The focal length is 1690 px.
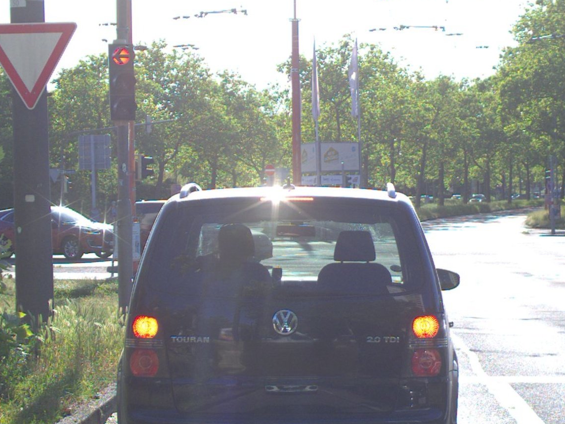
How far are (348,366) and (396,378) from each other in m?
0.24

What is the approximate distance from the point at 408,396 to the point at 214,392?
3.01ft

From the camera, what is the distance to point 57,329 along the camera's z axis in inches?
553

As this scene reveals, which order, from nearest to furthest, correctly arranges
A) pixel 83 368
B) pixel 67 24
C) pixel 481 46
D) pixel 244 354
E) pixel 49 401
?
pixel 244 354, pixel 49 401, pixel 83 368, pixel 67 24, pixel 481 46

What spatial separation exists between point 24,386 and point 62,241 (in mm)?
40822

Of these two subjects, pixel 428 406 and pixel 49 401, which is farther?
pixel 49 401

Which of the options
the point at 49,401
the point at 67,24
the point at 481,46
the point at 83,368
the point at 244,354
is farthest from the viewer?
the point at 481,46

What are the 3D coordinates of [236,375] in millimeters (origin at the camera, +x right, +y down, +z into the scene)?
(-215, 749, 7845)

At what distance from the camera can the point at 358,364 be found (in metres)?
7.95

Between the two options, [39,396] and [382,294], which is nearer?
[382,294]

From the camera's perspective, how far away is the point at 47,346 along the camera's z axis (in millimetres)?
13141

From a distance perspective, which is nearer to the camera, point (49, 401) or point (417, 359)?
point (417, 359)

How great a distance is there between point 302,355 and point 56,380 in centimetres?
536

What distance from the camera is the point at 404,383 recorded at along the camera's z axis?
7.93 metres

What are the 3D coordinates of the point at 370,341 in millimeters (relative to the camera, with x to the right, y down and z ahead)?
(417, 609, 8020)

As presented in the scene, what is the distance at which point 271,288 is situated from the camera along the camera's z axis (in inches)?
385

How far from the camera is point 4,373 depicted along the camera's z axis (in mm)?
12255

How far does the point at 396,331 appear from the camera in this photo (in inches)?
315

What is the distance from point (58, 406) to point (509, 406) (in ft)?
11.9

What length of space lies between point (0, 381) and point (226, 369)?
468cm

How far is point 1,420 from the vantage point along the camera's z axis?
10620 mm

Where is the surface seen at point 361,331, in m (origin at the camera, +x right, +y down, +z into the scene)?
(0.37, 0.56, 7.96)

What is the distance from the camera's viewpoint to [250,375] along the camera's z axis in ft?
26.5
